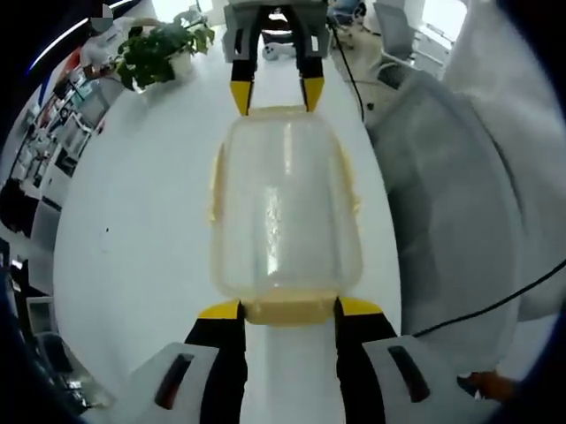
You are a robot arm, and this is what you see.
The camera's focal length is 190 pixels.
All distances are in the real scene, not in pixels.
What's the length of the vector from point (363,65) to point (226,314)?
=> 104.1 in
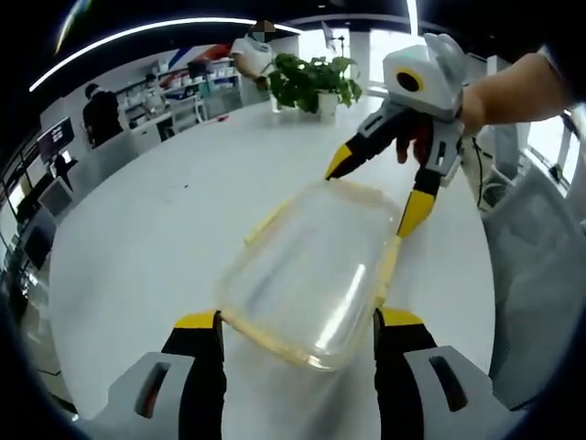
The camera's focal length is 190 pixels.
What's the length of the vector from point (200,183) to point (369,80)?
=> 224.1 in
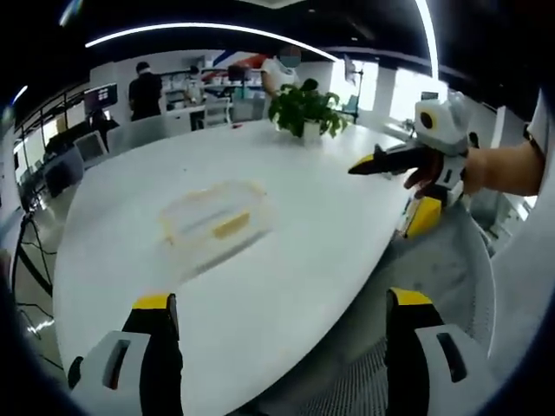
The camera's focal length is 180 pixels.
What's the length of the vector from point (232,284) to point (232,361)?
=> 4.6 in
